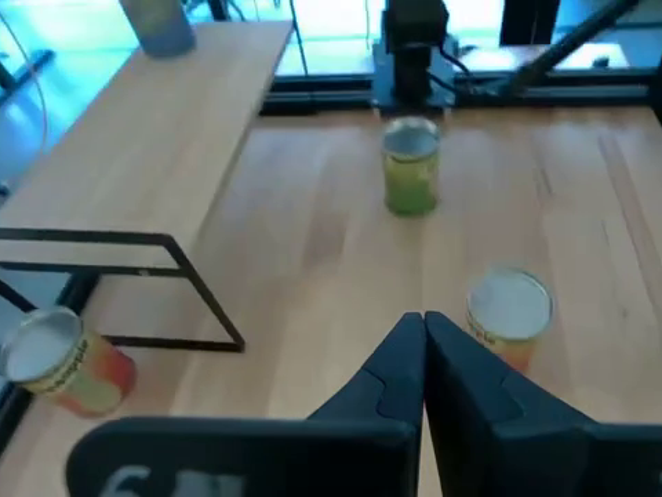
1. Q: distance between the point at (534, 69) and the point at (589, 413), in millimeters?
It's about 467 millimeters.
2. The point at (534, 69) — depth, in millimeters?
Its depth is about 604 millimeters.
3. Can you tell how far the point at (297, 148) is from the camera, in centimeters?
It's roughly 66.5 centimeters from the lens.
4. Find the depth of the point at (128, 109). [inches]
20.1 inches or so.
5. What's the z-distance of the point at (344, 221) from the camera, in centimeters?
Depth: 55.9 centimeters.
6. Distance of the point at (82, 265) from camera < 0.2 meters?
no
